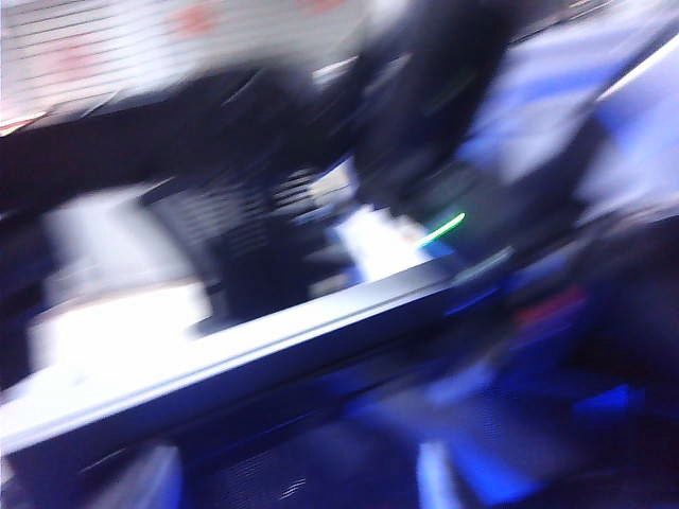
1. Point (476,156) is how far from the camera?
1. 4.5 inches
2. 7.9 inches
2
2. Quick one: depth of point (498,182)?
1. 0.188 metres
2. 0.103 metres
1
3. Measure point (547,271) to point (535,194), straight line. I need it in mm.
30 millimetres.
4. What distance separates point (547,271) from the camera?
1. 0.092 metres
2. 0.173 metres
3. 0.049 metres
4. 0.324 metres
2
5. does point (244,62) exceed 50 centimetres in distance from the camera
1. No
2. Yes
1
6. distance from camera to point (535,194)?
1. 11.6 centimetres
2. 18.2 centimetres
2
